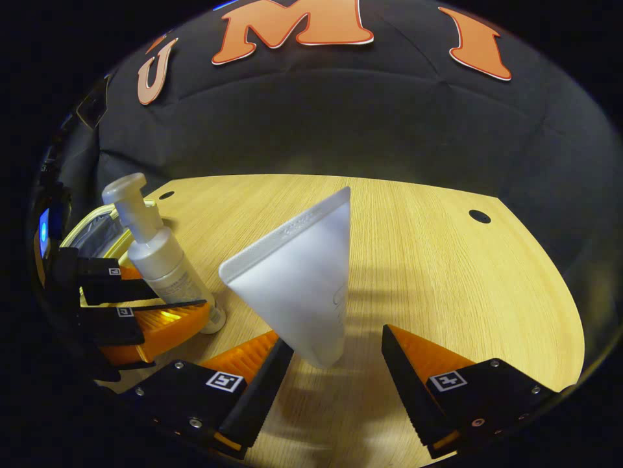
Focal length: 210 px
> Kindly provide the distance between the point at [249, 177] and the point at [304, 373]. Measure in cm. Digits only.
53.7
> Estimate depth: the point at [208, 129]. Measure in cm. Digits only.
44.5
> Less than 20cm between the lens and the point at [357, 142]?
no
> What is the direct line distance between the point at [357, 142] and the point at [464, 156], in cm? Digits only.
25.4
> Which of these two is further from the camera: the point at [459, 270], the point at [379, 110]?
point at [379, 110]
